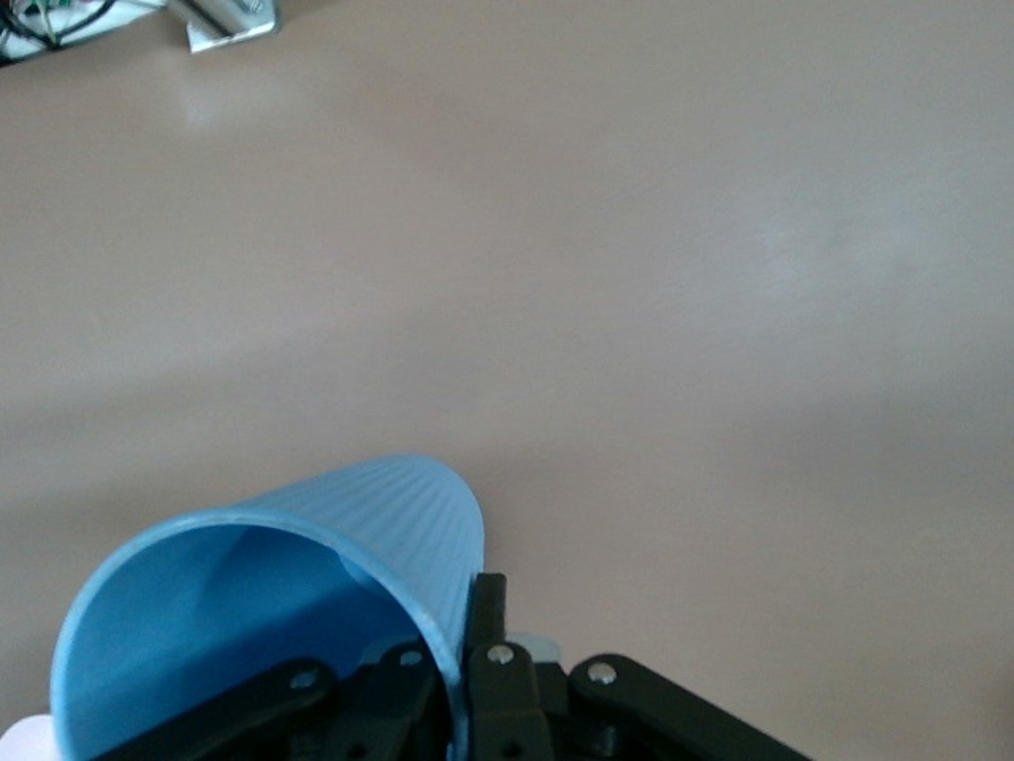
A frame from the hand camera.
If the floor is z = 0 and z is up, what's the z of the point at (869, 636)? 0.0cm
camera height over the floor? 50.0cm
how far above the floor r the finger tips 34.2cm
